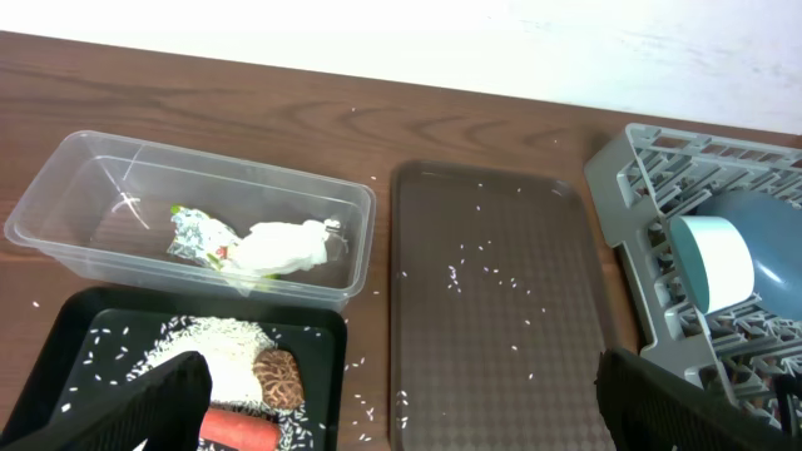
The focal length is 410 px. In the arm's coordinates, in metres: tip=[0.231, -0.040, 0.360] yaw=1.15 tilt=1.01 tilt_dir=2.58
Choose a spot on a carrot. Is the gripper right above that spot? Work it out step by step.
Carrot: pixel (246, 432)
Spot straight below the gripper: (315, 444)
Gap right in the image: about -0.063 m
Gap up in the image: about 0.007 m
Image right, in the arm's axes = (cos(yaw), sin(yaw)) = (cos(1.15), sin(1.15)) = (0.408, 0.913)
Image up, in the arm's axes = (-sin(yaw), cos(yaw)) = (-0.913, 0.408)
Move = gap right * image right + gap up * image up = -0.063 * (0.408, 0.913) + 0.007 * (-0.913, 0.408) = (-0.032, -0.055) m
New position = tip + move = (0.231, -0.040) + (-0.032, -0.055) = (0.199, -0.095) m
Distance to move = sqrt((-0.032)^2 + (-0.055)^2) = 0.064 m
Lined up (within 0.02 m)? 0.064 >= 0.02, so no
